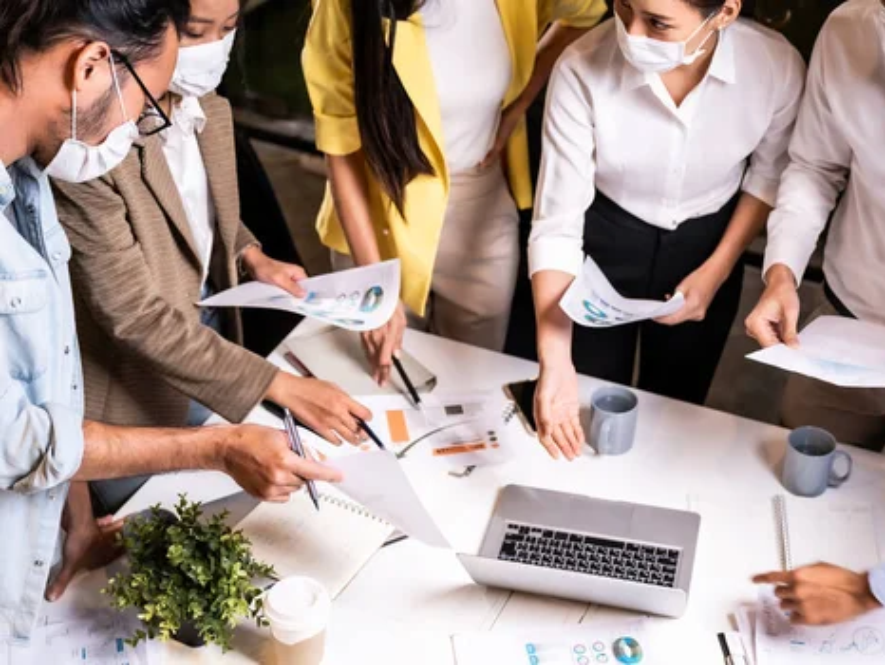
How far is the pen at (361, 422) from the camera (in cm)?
240.6
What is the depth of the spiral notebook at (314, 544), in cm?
202.7
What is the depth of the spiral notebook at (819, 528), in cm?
209.4
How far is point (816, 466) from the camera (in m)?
2.15
